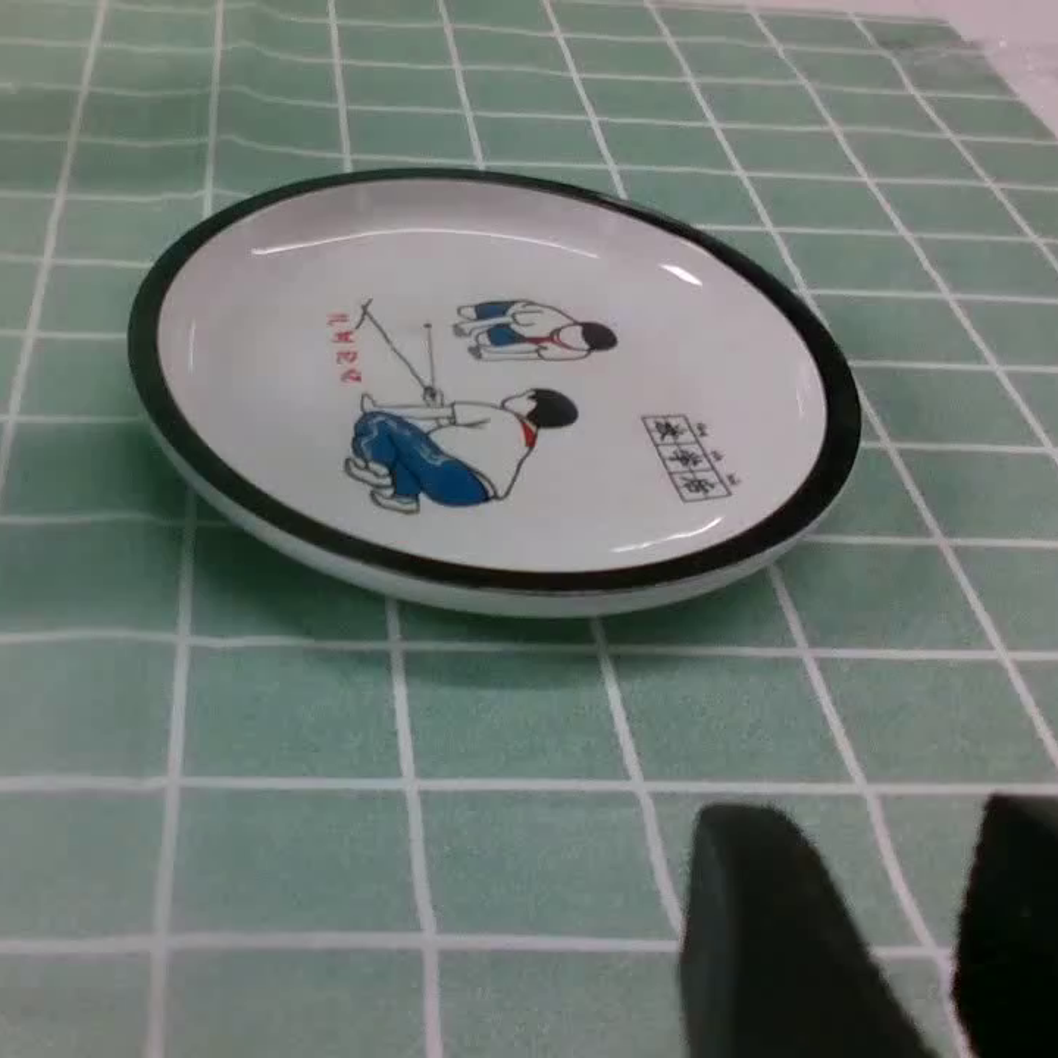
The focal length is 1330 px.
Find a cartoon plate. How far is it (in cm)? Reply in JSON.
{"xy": [494, 391], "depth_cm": 37.0}
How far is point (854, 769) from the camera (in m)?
0.291
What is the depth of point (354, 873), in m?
0.257
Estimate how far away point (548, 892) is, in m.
0.259
